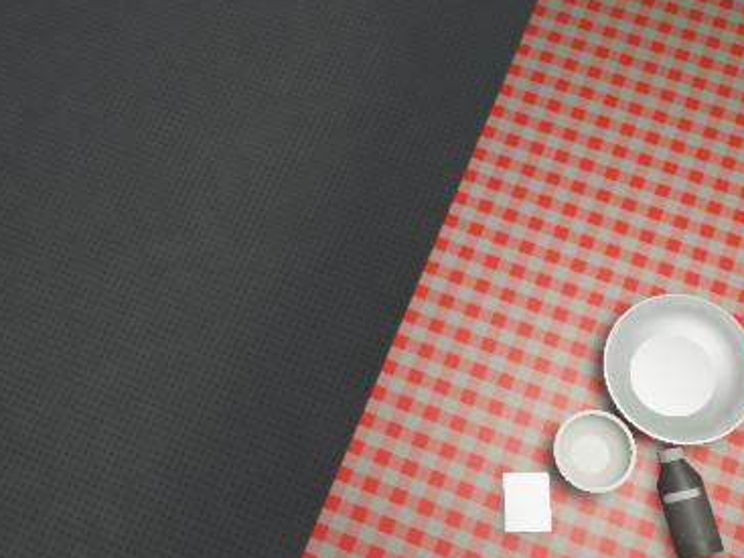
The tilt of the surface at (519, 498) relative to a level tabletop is 0°.
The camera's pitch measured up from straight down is 21°.
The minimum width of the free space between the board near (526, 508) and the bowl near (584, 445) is 0.016 metres.
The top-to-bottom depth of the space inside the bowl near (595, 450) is 0.033 metres.
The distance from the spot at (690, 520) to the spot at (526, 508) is 0.183 metres.
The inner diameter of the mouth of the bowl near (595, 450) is 0.085 metres.
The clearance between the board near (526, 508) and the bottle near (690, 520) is 0.123 metres.
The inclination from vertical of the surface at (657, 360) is 90°.
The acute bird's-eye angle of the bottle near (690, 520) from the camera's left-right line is 79°.
